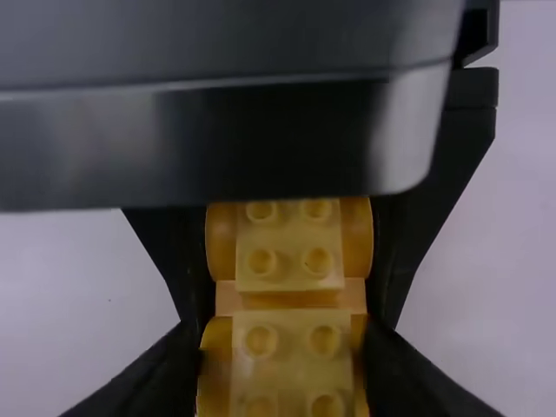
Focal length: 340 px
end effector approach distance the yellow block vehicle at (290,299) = 0.3 in
